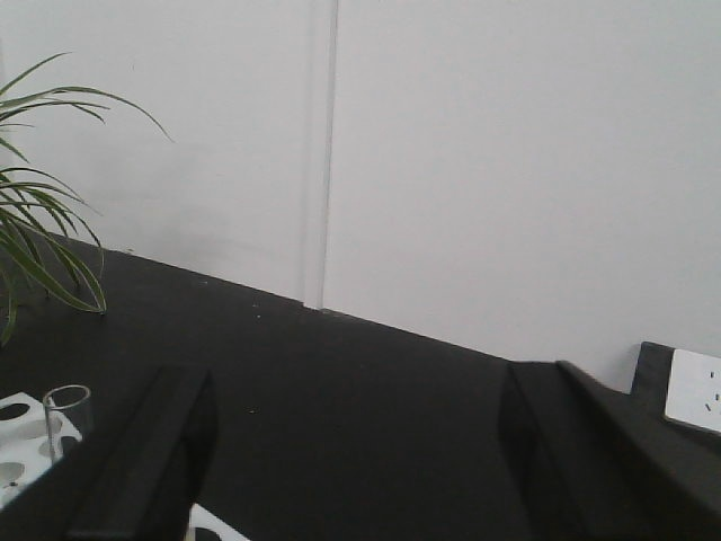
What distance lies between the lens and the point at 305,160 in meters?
0.798

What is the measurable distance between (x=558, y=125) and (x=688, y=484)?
0.614 m

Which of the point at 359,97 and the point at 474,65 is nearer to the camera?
the point at 474,65

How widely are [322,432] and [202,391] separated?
0.453 meters

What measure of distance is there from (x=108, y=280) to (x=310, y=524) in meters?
0.612

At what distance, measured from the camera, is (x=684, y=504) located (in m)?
0.068

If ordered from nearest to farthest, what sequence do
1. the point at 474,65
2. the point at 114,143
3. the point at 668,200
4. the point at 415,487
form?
the point at 415,487, the point at 668,200, the point at 474,65, the point at 114,143

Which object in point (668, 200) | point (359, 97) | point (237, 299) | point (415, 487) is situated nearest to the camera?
point (415, 487)

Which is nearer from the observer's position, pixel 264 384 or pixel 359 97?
pixel 264 384

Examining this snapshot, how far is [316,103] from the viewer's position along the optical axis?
0.769 m

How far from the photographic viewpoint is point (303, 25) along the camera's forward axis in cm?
75.5

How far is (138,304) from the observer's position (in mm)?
794

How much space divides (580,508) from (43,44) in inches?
46.92

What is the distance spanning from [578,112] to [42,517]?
64.4 centimetres

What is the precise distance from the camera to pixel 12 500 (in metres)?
0.075

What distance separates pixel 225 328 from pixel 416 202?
0.993 feet

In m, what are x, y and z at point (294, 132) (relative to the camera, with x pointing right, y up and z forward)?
(-0.096, 0.175, 0.797)

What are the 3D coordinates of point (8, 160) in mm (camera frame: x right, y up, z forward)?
(-705, 189, 1120)

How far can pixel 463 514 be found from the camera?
44.3 centimetres

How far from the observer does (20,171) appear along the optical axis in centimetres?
109.8

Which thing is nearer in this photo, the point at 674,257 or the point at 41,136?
the point at 674,257

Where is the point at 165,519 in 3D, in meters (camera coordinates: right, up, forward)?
(-0.029, -0.039, 0.083)

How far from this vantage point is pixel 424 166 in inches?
28.17
